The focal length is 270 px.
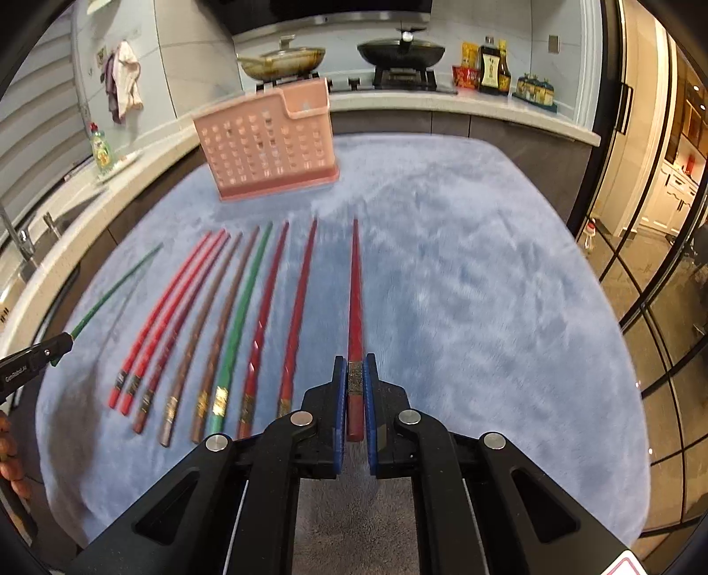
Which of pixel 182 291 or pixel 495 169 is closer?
pixel 182 291

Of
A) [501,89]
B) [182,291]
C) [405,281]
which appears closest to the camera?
[405,281]

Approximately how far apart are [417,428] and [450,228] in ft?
0.788

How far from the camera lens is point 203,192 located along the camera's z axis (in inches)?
16.16

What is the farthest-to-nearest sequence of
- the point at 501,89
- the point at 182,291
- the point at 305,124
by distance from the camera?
the point at 501,89
the point at 305,124
the point at 182,291

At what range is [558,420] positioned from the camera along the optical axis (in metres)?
0.131

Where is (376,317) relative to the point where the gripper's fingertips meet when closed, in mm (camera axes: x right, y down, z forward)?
(14, -21, 73)

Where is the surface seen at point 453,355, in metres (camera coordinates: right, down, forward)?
(0.066, 0.040, 0.175)

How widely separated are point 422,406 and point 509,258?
6.58 inches

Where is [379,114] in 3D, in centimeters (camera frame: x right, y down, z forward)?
(6.8, -52.6, 66.0)

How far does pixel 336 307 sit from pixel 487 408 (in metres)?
0.132

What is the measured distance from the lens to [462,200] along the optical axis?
30.0 cm

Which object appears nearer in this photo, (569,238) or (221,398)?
(221,398)

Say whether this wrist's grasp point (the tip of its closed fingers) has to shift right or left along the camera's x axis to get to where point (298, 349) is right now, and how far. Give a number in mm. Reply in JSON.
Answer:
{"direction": "left", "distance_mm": 42}

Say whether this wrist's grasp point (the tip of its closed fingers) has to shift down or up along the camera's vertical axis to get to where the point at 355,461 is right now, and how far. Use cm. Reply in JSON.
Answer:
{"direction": "down", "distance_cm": 5.8}

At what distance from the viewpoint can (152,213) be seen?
15.76 inches

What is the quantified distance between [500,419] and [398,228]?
0.657ft

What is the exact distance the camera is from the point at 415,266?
0.762ft

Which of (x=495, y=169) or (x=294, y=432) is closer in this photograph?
(x=294, y=432)

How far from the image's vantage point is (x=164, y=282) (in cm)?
26.0

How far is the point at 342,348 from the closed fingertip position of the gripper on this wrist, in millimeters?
60

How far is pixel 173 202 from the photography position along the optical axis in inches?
16.15

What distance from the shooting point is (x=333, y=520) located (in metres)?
0.114

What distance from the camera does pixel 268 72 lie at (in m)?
0.672

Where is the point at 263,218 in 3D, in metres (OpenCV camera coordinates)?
(-0.113, -0.096, 0.314)

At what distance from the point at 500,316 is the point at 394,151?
1.162ft

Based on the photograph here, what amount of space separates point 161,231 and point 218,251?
169mm
